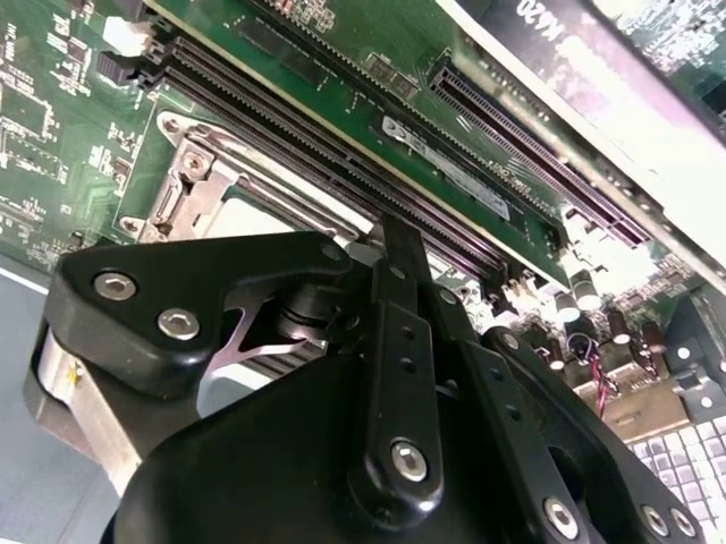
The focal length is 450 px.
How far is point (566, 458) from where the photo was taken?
92mm

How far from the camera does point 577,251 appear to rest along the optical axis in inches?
6.47

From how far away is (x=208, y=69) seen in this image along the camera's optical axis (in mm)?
130

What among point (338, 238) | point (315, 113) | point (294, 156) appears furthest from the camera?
point (338, 238)

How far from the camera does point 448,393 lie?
90 millimetres

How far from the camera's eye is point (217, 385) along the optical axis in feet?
0.784

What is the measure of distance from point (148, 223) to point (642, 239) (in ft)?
0.582

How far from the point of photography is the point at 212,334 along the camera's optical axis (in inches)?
2.90

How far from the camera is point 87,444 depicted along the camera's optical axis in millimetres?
79

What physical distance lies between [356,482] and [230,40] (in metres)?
0.095

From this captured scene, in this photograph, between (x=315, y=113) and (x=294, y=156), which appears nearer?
(x=315, y=113)

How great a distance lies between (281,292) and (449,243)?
0.273 ft

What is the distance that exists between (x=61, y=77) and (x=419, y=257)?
12.8 cm

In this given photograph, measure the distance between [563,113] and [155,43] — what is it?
0.107 meters

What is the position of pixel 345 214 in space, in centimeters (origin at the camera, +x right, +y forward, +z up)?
(-0.6, 16.4, 2.0)

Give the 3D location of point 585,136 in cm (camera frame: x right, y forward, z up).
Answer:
(3.2, 6.4, 1.9)

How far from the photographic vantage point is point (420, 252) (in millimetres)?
135

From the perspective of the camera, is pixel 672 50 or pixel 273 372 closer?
pixel 672 50

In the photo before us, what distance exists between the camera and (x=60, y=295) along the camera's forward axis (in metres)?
0.069

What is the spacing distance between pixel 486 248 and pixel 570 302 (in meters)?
0.043

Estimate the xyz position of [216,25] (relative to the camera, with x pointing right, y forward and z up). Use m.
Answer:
(-0.033, 0.102, 0.056)

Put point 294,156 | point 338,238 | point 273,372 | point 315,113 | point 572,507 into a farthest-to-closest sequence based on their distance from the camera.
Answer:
point 273,372, point 338,238, point 294,156, point 315,113, point 572,507

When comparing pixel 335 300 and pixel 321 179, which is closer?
pixel 335 300
